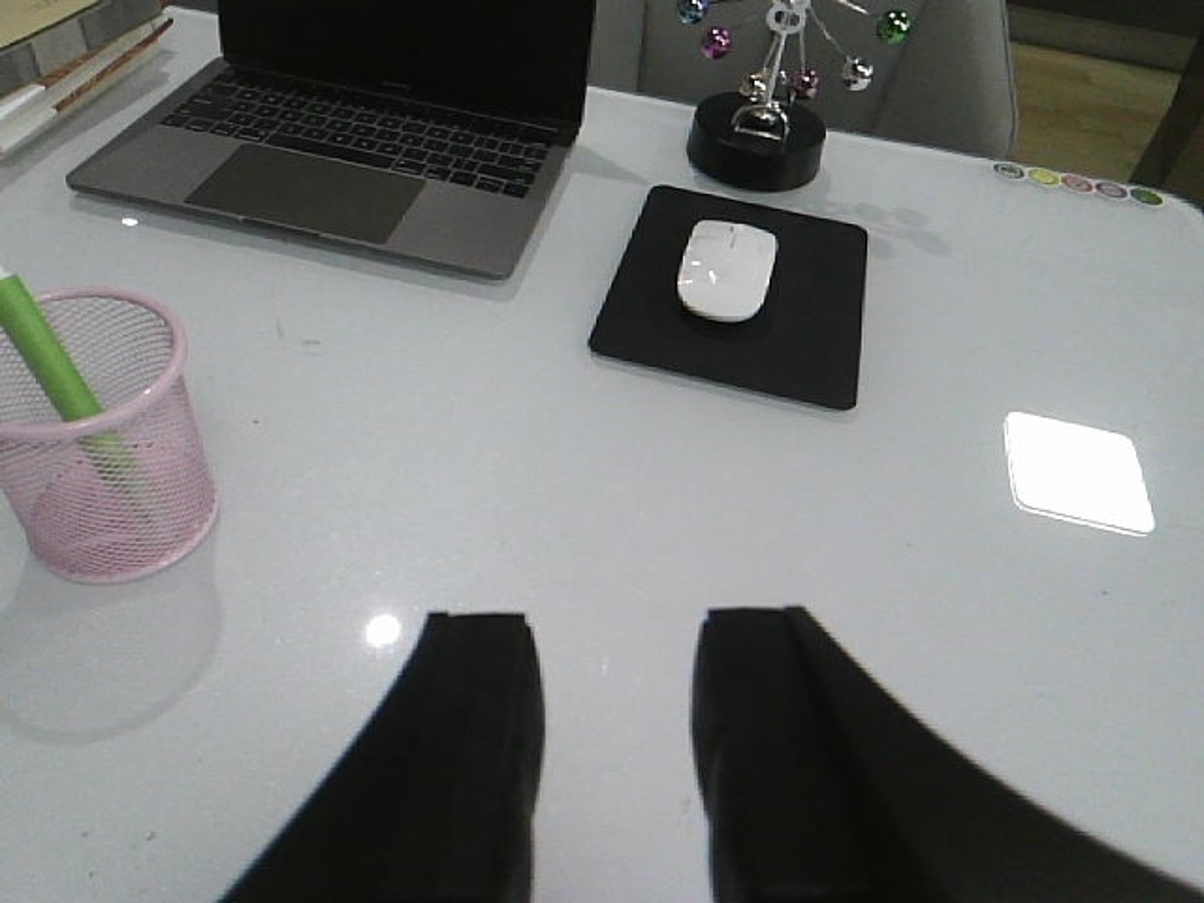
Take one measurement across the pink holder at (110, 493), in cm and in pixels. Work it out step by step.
Physical size: about 12.8 cm
Edges: (69, 289), (125, 579)
Size in the image = sqrt((125 - 69)^2 + (579 - 289)^2) = 295 px
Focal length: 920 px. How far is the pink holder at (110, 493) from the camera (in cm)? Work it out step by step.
Distance from the camera = focal length * physical size / size in the image = 920 * 12.8 / 295 = 39.9 cm
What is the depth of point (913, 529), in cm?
48.4
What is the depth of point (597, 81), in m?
0.898
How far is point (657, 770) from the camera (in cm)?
37.9
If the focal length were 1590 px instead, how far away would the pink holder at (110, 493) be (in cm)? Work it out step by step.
Distance from the camera = focal length * physical size / size in the image = 1590 * 12.8 / 295 = 69.0 cm
